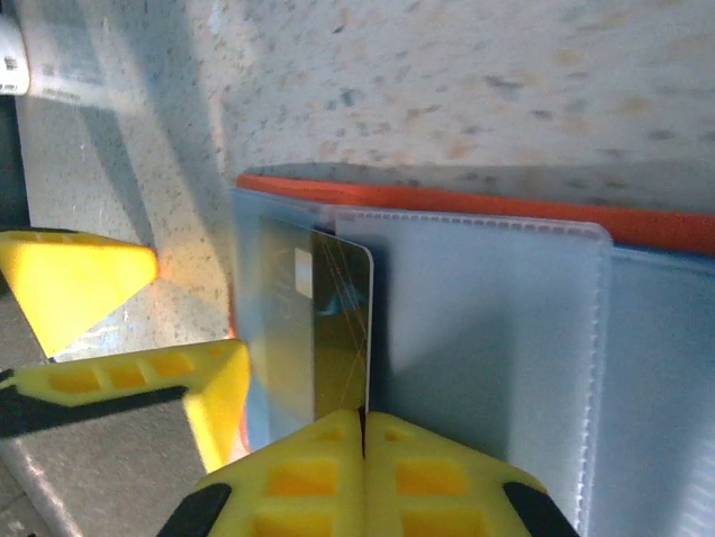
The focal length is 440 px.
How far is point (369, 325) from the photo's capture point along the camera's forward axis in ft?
0.310

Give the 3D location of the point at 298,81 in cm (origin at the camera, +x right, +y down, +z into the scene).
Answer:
(-1.6, -5.0, 11.7)

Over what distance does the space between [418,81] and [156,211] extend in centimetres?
15.6

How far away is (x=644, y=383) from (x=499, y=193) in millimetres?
38

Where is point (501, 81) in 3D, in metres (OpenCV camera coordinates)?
(0.025, -0.033, 0.077)

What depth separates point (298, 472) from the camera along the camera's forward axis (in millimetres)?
71

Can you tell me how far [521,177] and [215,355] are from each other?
0.097 meters

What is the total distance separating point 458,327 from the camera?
0.268 ft

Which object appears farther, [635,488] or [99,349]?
[99,349]

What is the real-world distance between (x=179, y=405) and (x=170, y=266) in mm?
110

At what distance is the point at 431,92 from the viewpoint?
87 millimetres

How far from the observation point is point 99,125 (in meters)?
0.255

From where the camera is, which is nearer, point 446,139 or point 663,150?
point 663,150

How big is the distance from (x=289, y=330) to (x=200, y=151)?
83mm

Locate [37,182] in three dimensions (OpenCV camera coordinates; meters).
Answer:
(-0.314, -0.084, 0.430)

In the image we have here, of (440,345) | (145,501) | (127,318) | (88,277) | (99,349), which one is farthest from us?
(99,349)

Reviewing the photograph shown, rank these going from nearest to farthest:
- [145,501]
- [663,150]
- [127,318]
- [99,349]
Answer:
[663,150] → [145,501] → [127,318] → [99,349]

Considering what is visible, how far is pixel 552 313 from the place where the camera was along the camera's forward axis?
0.225 ft

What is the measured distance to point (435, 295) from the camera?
85 millimetres

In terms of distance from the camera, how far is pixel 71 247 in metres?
0.187

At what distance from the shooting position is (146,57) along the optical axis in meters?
0.191

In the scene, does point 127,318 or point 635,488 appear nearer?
point 635,488

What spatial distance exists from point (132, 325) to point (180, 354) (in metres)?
0.157
